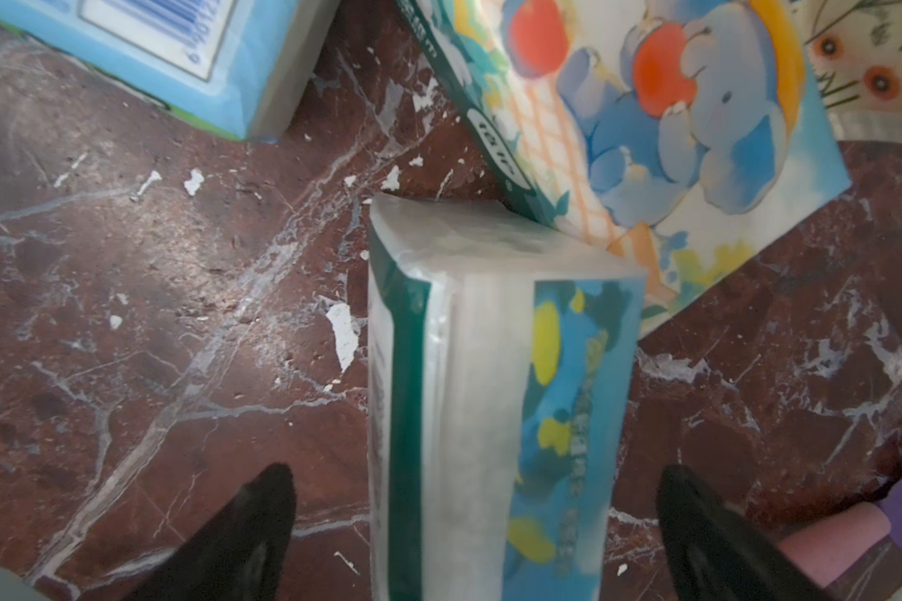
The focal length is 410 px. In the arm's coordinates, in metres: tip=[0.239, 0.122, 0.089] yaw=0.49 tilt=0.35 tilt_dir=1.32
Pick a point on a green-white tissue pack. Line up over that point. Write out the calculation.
Green-white tissue pack: at (504, 311)
Where the gripper would land: (475, 481)
Offset right in the picture: about 0.003 m
Offset up in the picture: about 0.042 m
Picture right, in the arm's axes = (cos(yaw), sin(yaw)) = (cos(0.49), sin(0.49)) = (0.882, 0.471)
Picture up, in the arm's axes = (-sin(yaw), cos(yaw)) = (-0.471, 0.882)
Move = offset right * picture right + offset up * picture up = 0.003 * (0.882, 0.471) + 0.042 * (-0.471, 0.882) = (-0.017, 0.038) m
New position = tip + move = (0.239, 0.122) + (-0.017, 0.038) = (0.222, 0.160) m
Length of the move = sqrt((-0.017)^2 + 0.038^2) = 0.042 m
Lined up before the move (within 0.02 m)? 0.042 >= 0.02, so no
